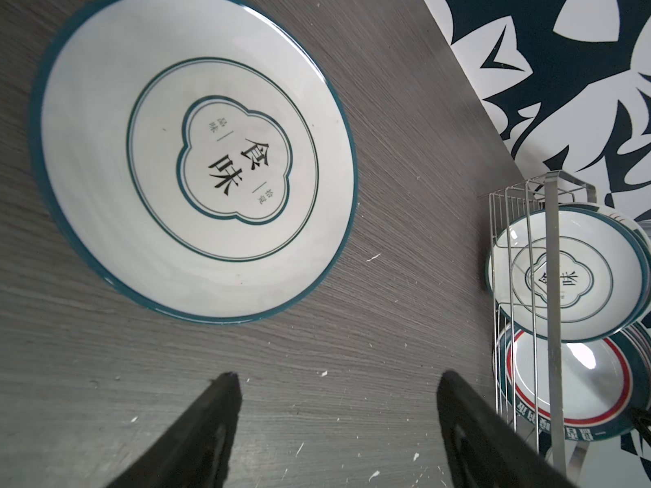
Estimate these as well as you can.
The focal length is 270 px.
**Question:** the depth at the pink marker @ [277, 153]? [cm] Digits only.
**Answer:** not visible

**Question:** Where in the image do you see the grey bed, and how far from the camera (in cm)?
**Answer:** grey bed not found

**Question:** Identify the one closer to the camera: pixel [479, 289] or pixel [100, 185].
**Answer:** pixel [100, 185]

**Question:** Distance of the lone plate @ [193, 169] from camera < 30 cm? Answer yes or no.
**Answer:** yes

